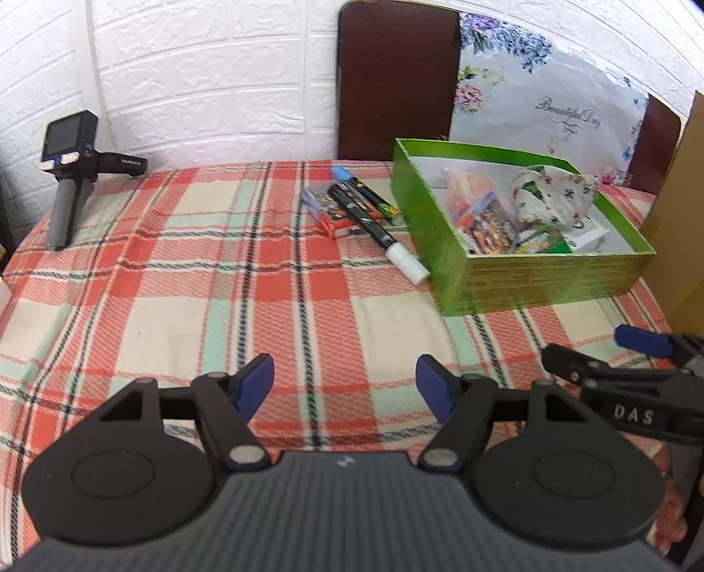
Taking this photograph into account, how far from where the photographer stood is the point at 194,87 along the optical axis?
0.373 m

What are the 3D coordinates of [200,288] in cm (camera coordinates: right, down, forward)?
(-12.7, 0.3, 27.2)

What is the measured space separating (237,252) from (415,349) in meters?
0.189

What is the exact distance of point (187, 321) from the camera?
0.809ft

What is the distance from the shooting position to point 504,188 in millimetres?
361

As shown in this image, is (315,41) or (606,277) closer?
(606,277)

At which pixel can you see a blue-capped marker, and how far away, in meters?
(364, 194), 0.366 meters

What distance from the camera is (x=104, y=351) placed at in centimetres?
21.8

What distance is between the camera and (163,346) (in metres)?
0.228

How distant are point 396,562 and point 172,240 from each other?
0.349m

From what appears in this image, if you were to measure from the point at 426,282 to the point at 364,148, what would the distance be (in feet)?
0.887

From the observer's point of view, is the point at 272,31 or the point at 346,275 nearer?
the point at 346,275

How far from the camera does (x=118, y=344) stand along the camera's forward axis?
224 millimetres

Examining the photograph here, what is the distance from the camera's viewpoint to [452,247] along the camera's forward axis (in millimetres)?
240

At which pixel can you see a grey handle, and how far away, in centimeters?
(72, 171), 29.8 centimeters

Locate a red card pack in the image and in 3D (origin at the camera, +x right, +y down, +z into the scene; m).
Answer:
[340, 226], at (-0.003, -0.058, 0.320)

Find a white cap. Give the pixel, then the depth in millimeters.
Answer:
(408, 264), 286 millimeters

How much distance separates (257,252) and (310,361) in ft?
0.430

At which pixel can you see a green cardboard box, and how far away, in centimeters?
(449,246), 24.4 centimeters

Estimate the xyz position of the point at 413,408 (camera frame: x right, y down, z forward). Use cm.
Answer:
(4.8, 8.3, 20.9)

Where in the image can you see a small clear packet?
(319,197)

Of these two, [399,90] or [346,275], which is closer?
[346,275]

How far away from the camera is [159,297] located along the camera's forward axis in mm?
262
